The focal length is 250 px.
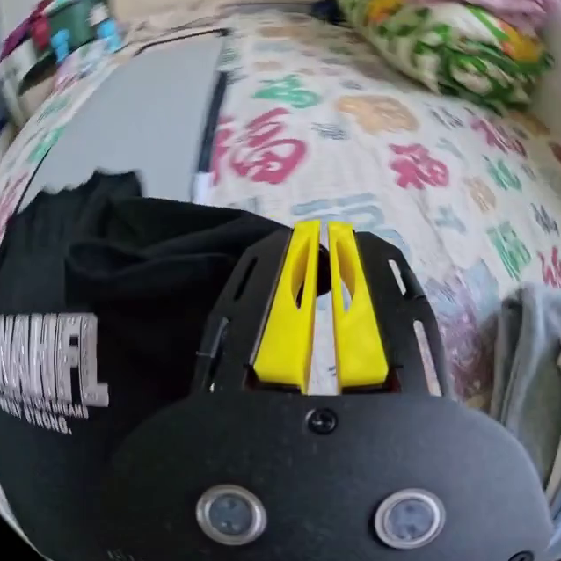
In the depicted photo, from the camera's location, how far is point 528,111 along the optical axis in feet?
2.244

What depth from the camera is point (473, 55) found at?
49.3 cm

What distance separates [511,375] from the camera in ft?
0.815

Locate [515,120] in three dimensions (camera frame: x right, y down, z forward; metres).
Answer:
(1.151, -0.752, 0.661)

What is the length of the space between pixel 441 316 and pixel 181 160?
0.610m

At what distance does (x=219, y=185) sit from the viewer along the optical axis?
479 millimetres

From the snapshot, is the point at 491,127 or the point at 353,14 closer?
the point at 491,127

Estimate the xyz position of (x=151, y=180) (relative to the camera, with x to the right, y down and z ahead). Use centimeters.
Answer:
(-29.0, -20.1, 48.0)

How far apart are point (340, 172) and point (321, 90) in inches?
16.24

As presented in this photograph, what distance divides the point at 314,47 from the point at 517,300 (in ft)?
4.195

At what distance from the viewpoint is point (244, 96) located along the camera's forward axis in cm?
62.2

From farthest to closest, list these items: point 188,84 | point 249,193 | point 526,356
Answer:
point 188,84, point 249,193, point 526,356

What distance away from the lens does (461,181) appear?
480 millimetres

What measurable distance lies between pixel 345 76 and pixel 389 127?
1.173 feet

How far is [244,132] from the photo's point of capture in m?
0.547

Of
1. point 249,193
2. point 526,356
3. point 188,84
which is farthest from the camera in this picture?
point 188,84

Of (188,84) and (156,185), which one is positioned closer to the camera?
(156,185)

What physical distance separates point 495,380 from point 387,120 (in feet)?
2.335

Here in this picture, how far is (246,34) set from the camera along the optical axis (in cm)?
90.9

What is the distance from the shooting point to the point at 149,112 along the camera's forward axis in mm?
600

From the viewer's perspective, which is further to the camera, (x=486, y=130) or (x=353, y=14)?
(x=353, y=14)

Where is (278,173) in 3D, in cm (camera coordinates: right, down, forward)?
(-1.0, -22.3, 48.9)

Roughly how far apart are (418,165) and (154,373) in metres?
0.687
